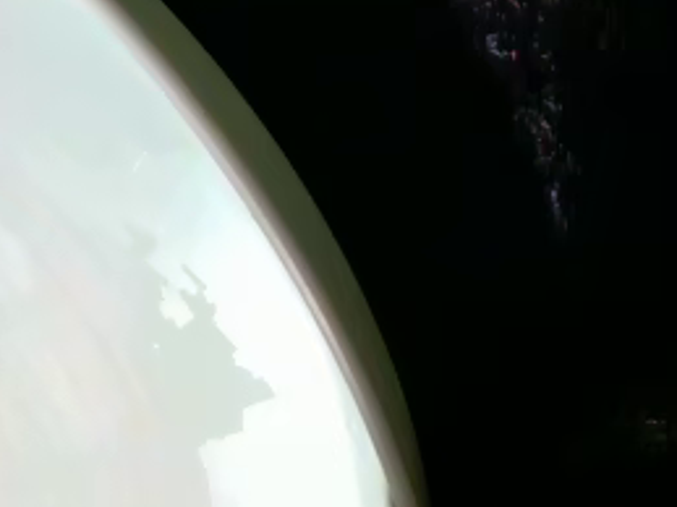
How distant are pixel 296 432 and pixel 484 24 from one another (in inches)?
1.92

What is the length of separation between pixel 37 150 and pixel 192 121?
2.0 centimetres

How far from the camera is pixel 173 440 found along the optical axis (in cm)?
10.3

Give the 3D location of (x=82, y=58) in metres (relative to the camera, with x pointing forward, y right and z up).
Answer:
(0.087, -0.025, 0.019)

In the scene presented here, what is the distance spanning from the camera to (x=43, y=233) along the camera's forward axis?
98 mm

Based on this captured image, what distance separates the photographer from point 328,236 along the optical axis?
0.282 feet

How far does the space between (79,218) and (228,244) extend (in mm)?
18

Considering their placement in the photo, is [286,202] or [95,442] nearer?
[286,202]

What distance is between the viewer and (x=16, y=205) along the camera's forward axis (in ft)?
0.321

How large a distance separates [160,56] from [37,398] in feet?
0.163

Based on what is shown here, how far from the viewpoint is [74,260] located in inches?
3.86

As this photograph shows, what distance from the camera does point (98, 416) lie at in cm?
10.6

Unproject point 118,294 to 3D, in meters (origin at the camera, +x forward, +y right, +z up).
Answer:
(0.097, -0.024, -0.005)

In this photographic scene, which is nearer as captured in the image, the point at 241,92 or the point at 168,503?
the point at 241,92

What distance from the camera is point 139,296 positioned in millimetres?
96

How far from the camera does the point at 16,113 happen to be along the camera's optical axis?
0.093 metres

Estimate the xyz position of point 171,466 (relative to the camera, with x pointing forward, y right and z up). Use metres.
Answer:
(0.105, -0.020, -0.026)

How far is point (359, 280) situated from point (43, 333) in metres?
0.042

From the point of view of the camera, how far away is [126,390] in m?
0.103
